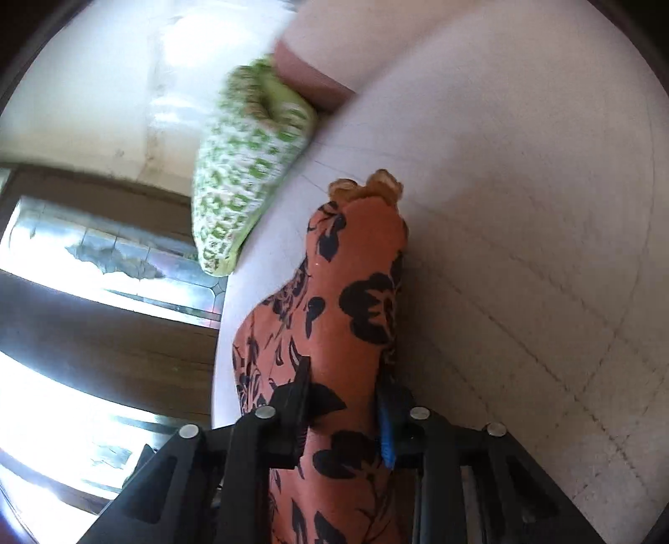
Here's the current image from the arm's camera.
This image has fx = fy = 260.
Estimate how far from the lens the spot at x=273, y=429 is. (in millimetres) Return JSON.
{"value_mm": 72}
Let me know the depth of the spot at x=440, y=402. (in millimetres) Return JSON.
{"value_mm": 122}
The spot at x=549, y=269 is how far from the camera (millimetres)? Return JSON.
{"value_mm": 90}
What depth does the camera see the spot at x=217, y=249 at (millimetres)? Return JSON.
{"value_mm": 580}
